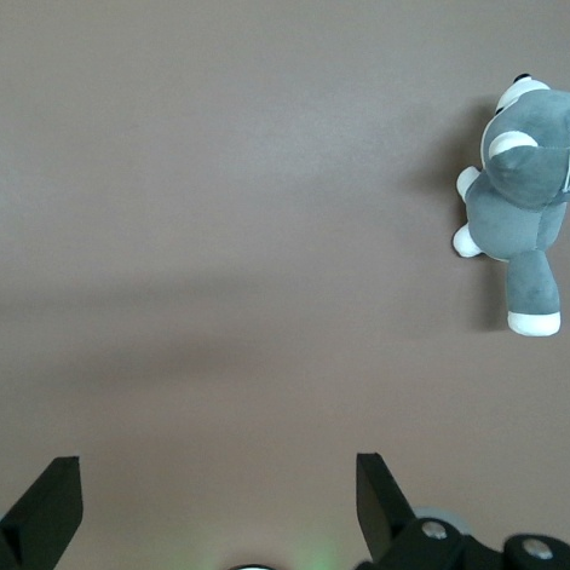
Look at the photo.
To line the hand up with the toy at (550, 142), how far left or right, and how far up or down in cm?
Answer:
29.3 to the right / 16.7 up
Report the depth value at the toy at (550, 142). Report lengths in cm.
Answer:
43.1
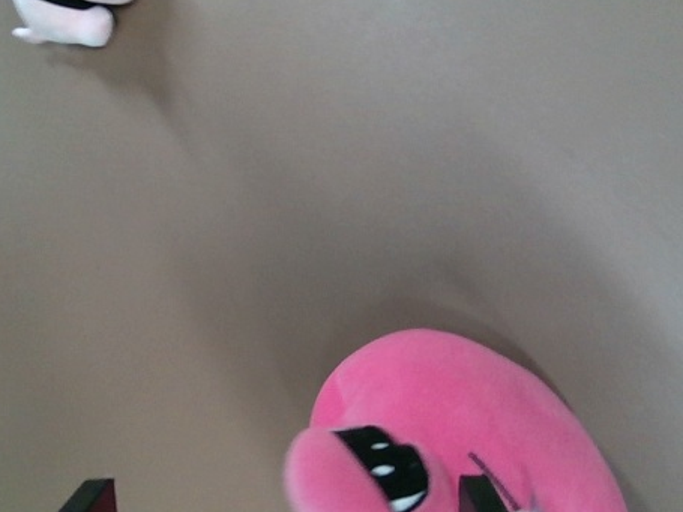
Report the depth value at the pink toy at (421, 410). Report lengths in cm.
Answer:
25.3
